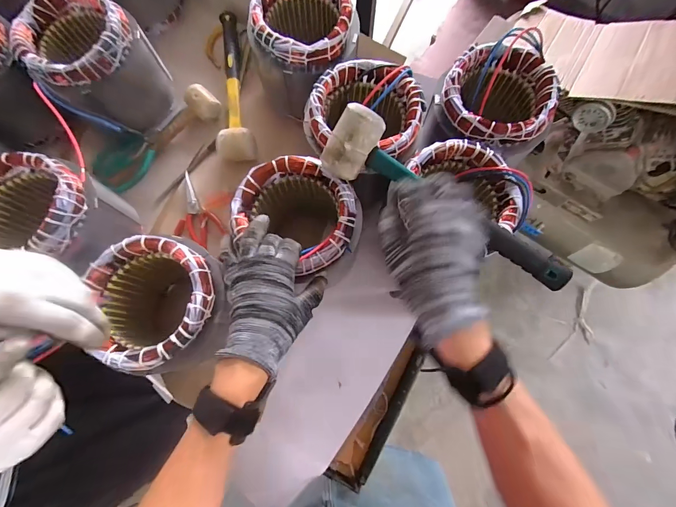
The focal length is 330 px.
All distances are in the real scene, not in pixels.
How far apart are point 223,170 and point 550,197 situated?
2.967 feet

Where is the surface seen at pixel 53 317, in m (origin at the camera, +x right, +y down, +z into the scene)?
(-0.227, 0.051, 0.264)

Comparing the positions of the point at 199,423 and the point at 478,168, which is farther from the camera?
the point at 478,168

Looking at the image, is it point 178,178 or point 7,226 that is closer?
point 7,226

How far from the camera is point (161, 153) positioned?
0.55 metres

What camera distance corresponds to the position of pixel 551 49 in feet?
2.54

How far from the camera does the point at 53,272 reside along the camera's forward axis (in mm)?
282

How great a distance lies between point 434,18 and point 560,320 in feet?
4.71

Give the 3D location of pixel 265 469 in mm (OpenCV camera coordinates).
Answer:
(-93, 277, 423)

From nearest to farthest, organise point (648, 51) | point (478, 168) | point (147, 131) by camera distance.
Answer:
point (478, 168) → point (147, 131) → point (648, 51)

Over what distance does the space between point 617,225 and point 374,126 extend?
1083 millimetres

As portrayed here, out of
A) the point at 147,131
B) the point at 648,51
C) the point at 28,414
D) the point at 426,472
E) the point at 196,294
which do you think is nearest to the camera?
the point at 28,414

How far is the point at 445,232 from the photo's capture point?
276 mm

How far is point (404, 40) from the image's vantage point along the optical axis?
1602 mm

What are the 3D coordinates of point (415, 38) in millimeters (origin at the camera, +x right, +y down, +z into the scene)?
(375, -1038, 1589)

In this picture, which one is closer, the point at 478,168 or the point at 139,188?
the point at 478,168

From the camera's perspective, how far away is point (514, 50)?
0.43 meters

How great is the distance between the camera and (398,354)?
18.72 inches

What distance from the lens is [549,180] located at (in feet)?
3.09

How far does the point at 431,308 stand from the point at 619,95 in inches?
28.00

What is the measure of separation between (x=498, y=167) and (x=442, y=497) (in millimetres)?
518

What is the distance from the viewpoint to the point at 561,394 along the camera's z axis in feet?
4.24

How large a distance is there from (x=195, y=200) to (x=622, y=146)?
0.91m
